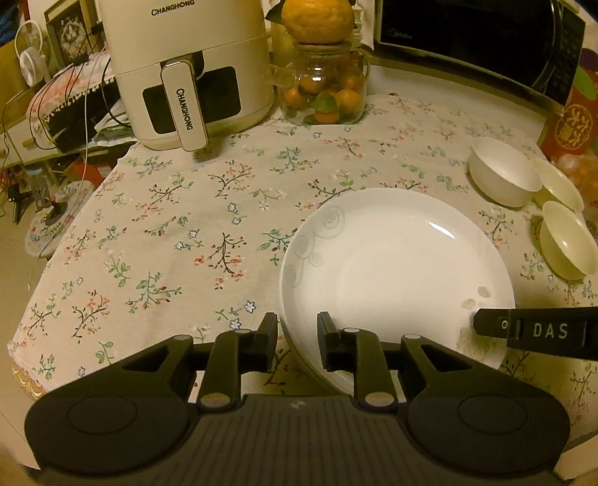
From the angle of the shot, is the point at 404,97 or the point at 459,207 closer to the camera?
the point at 459,207

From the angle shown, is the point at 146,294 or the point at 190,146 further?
the point at 190,146

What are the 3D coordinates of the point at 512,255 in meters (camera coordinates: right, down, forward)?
(0.229, 0.003, 0.228)

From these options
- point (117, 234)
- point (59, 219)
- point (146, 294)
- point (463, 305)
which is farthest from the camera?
point (59, 219)

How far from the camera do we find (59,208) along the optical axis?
51.5cm

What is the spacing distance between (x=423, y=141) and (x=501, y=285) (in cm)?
27.0

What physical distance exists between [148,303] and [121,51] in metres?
0.311

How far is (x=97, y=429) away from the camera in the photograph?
4.0 centimetres

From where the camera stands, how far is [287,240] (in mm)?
241

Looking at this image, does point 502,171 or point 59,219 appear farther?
point 59,219

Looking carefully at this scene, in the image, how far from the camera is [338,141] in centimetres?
33.1

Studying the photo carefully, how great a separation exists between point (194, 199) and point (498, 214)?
13.82 inches

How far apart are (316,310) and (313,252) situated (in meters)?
0.041

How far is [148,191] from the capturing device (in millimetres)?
298

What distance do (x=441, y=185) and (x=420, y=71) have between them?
0.300 metres

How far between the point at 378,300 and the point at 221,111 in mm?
305

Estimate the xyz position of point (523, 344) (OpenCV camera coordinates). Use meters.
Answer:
(0.126, 0.051, 0.109)

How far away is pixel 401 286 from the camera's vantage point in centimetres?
18.5

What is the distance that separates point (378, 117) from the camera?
1.257 feet

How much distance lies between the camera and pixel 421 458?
0.039m

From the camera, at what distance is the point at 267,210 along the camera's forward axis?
0.871 ft

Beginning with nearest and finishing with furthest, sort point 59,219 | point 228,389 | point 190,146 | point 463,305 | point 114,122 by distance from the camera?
point 228,389, point 463,305, point 190,146, point 59,219, point 114,122

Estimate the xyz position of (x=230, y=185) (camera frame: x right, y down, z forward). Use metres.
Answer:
(-0.072, -0.074, 0.291)
